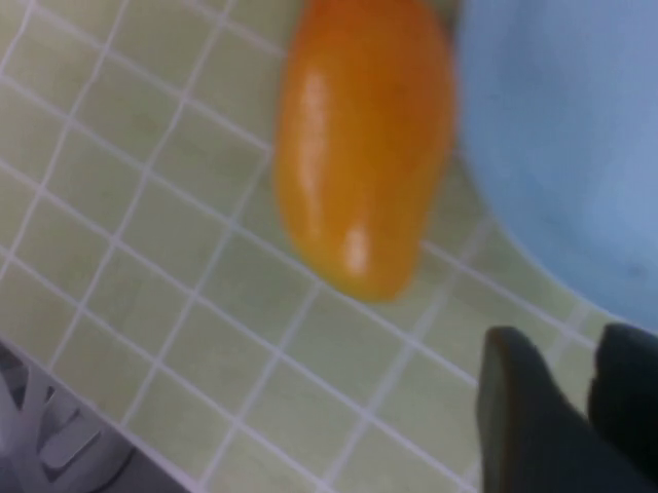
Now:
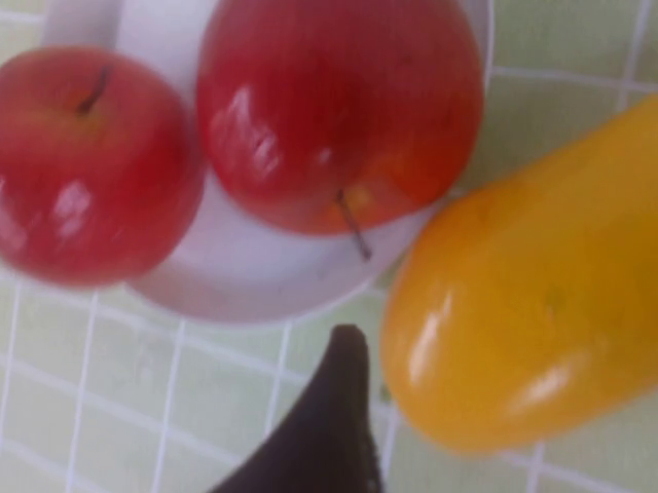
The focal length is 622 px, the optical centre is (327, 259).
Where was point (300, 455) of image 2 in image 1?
on the gripper
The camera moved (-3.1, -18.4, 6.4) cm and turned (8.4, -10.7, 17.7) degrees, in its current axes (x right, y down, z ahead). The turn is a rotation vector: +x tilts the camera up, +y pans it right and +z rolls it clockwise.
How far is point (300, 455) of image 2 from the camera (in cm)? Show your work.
Same point in image 1: it moves with the camera, so can't triangulate
Depth ≈ 7.3 cm
